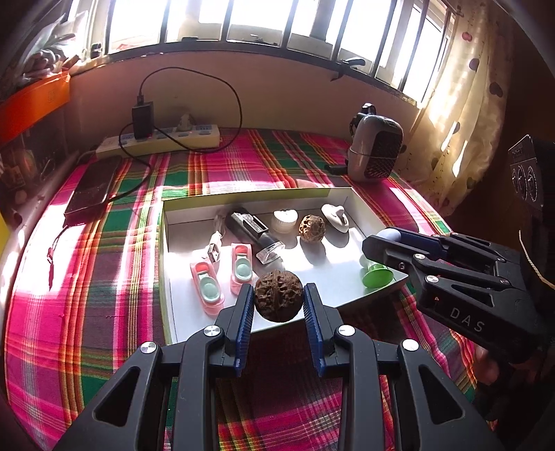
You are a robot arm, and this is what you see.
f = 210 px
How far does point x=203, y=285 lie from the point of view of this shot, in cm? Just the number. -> 15.4
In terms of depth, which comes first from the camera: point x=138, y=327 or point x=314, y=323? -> point x=314, y=323
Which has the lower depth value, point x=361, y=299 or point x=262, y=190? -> point x=361, y=299
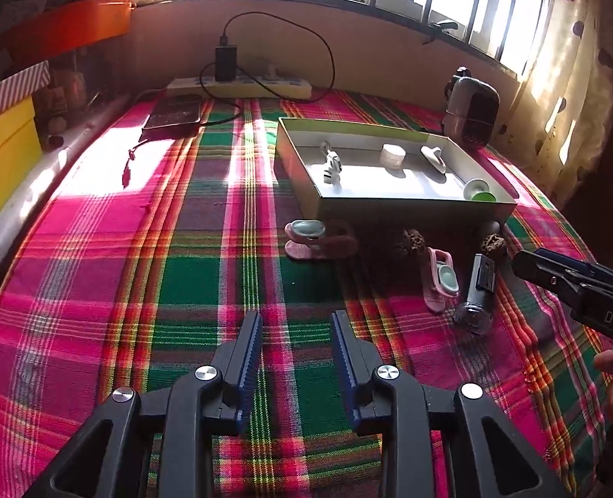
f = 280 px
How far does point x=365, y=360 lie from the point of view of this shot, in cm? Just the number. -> 8.6
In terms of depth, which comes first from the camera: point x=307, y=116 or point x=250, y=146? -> point x=250, y=146
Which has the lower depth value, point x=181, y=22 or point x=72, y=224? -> point x=72, y=224
